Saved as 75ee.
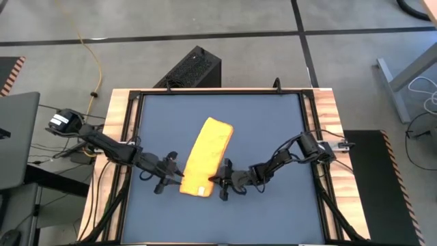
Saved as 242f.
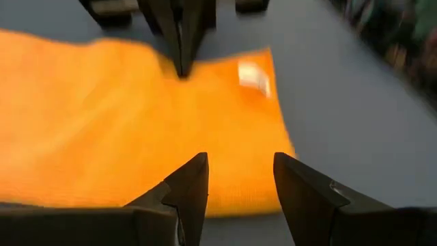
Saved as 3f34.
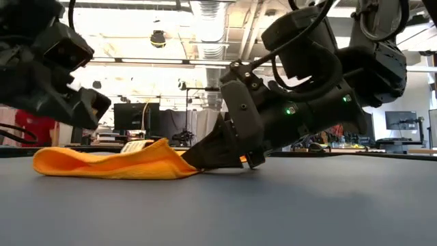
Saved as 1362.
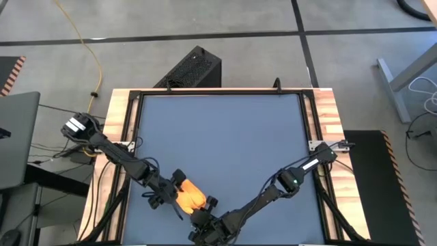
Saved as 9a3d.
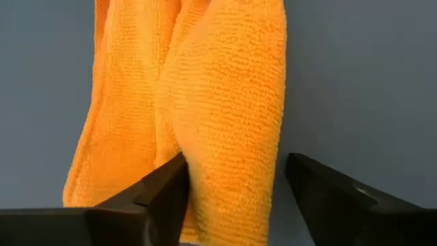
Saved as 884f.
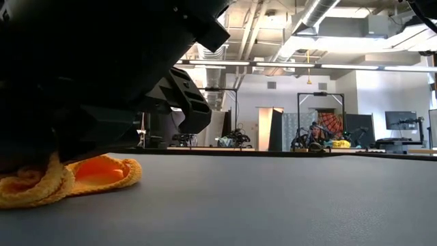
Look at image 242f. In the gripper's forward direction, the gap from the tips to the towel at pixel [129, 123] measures three inches.
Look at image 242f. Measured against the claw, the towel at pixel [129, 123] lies left.
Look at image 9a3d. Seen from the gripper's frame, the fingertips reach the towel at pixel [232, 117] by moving zero inches left, one inch up and zero inches back.
